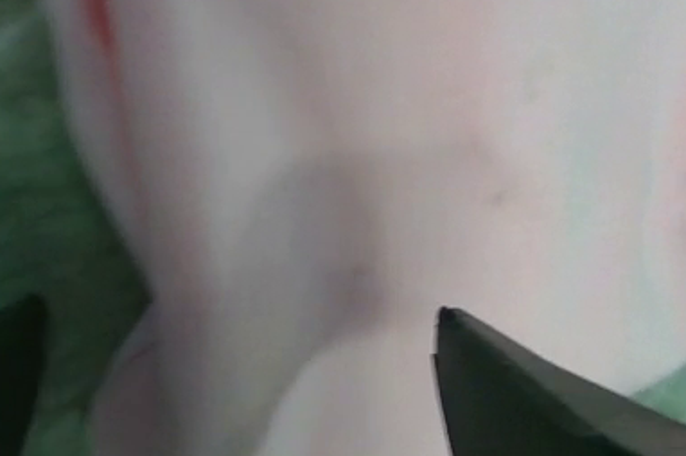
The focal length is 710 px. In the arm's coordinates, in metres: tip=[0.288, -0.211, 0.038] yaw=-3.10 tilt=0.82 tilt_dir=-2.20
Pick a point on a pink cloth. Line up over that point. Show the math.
Pink cloth: at (404, 60)
Going straight down, the gripper lands at: (226, 312)
Error right in the picture ≈ 0.044 m
Error up in the picture ≈ 0.053 m
Picture right, in the arm's axes = (cos(yaw), sin(yaw)) = (cos(-3.10), sin(-3.10)) = (-0.999, -0.042)
Picture up, in the arm's axes = (-sin(yaw), cos(yaw)) = (0.042, -0.999)
Move = error right * picture right + error up * picture up = 0.044 * (-0.999, -0.042) + 0.053 * (0.042, -0.999) = (-0.042, -0.055) m
Target = tip + move = (0.288, -0.211) + (-0.042, -0.055) = (0.246, -0.266) m
Length of the move = sqrt((-0.042)^2 + (-0.055)^2) = 0.069 m
Lined up before moving (within 0.02 m)? 0.069 >= 0.02, so no
